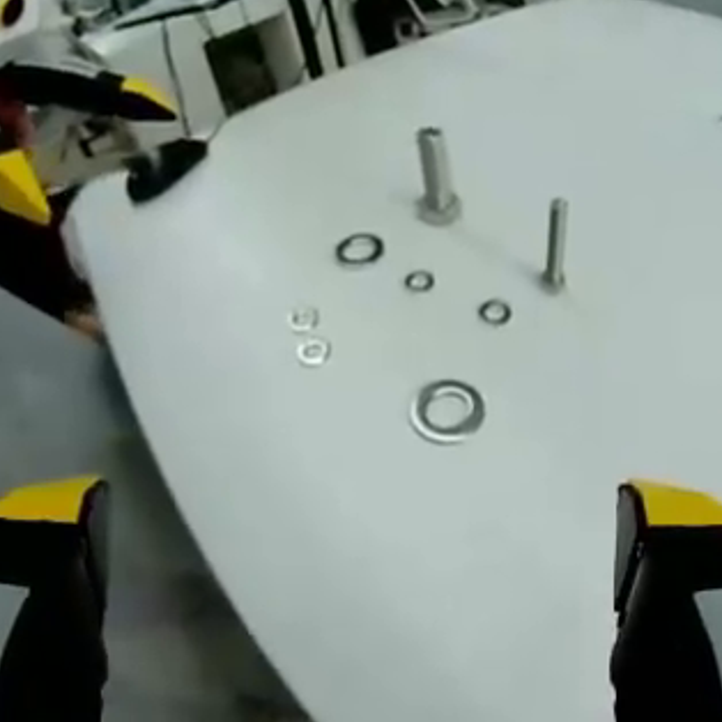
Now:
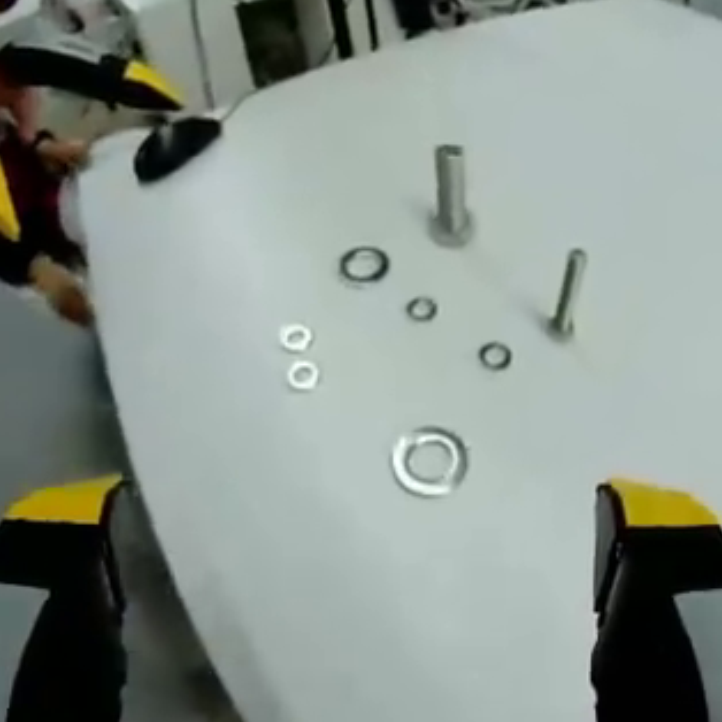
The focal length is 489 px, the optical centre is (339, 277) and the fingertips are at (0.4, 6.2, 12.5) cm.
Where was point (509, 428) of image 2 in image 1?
[516, 376]
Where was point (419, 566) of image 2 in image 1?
[448, 511]
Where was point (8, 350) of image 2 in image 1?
[22, 356]
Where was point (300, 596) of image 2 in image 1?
[332, 556]
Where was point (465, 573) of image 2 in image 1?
[494, 512]
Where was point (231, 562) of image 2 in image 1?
[261, 532]
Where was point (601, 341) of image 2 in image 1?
[591, 287]
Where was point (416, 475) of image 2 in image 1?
[434, 425]
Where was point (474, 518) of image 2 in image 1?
[494, 460]
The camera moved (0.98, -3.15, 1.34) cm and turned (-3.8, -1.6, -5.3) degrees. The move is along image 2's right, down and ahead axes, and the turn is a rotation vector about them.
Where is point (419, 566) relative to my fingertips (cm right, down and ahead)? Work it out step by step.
Same point in image 1: (448, 511)
Lens distortion: too large to triangulate
Depth ≈ 18.2 cm
Right of the camera ≈ 3.4 cm
Down from the camera ≈ 12.5 cm
Offset = (right, down, depth) − fingertips = (3.4, 12.5, 18.2) − (0.4, 6.2, 12.5) = (3.0, 6.3, 5.7) cm
Would the fingertips close on that exact spot? no
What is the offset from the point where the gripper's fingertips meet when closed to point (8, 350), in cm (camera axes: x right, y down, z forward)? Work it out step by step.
Same point in image 1: (22, 356)
Lens distortion: too large to triangulate
Depth ≈ 24.5 cm
Right of the camera ≈ -20.2 cm
Down from the camera ≈ 4.5 cm
Offset = (right, down, depth) − fingertips = (-20.2, 4.5, 24.5) − (0.4, 6.2, 12.5) = (-20.6, -1.7, 12.0) cm
Would the fingertips close on that exact spot? no
